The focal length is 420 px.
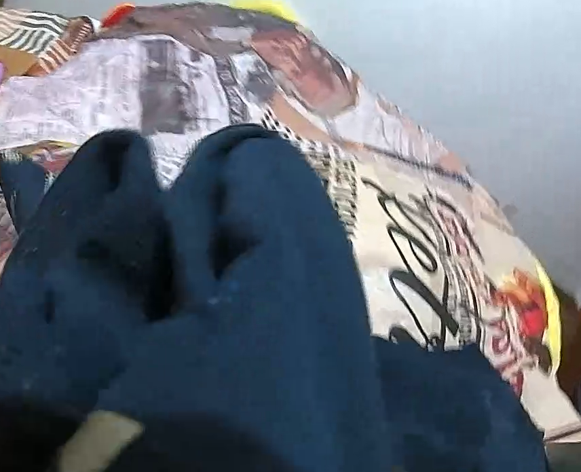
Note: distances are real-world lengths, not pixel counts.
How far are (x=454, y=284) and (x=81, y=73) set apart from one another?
493 mm

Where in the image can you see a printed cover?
(190, 70)

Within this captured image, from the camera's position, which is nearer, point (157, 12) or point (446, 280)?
point (446, 280)

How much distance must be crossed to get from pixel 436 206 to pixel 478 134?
43.98 inches

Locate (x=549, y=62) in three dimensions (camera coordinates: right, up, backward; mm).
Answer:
(910, 637, -1171)

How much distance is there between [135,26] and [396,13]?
0.971 metres

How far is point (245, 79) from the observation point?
0.546 m

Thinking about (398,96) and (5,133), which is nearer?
(5,133)

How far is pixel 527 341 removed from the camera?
447 millimetres

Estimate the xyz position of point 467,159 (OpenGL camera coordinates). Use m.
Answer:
(0.687, 0.311, -1.510)

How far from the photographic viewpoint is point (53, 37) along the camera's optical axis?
0.650 m

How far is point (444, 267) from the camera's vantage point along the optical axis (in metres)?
0.410

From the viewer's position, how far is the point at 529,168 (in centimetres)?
147.8

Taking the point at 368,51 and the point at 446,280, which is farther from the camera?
the point at 368,51

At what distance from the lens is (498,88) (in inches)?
50.90

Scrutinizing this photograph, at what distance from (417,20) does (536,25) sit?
0.426 m

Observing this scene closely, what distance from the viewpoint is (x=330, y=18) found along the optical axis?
48.46 inches

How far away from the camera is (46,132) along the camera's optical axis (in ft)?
1.185
